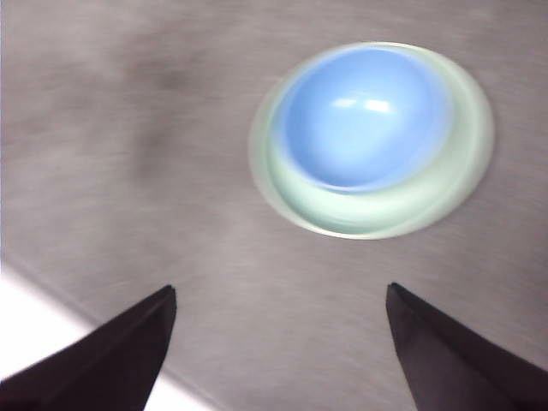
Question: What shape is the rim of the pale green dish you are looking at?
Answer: Its rim is round.

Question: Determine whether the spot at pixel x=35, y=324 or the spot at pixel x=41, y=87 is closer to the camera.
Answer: spot at pixel x=35, y=324

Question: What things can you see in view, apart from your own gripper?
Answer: Blue bowl, pale green dish, grey-brown surface

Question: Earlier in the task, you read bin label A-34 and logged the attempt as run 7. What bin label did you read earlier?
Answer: A-34

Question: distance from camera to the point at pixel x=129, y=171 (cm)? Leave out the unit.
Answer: 42.2

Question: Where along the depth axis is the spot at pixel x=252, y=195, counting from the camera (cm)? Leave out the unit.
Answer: 38.0

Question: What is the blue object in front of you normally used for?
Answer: It looks like a bowl, which is normally used for holding food.

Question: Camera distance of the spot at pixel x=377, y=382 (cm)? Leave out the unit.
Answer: 30.0

